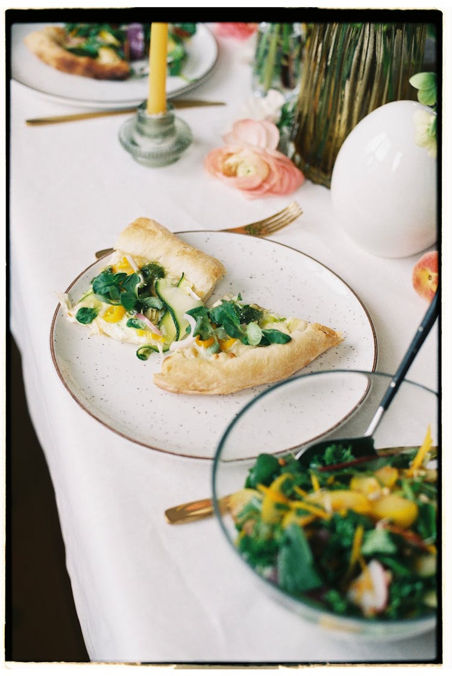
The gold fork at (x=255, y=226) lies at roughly 0.938 m from the camera.
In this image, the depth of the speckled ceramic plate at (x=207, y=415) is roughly 0.738 m.
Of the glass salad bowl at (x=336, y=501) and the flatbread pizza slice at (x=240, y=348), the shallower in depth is the glass salad bowl.
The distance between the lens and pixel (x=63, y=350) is 0.776 m.
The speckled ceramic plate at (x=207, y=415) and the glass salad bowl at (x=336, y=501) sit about 0.158 m from each other.
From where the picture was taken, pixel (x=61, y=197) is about 0.975 m away.
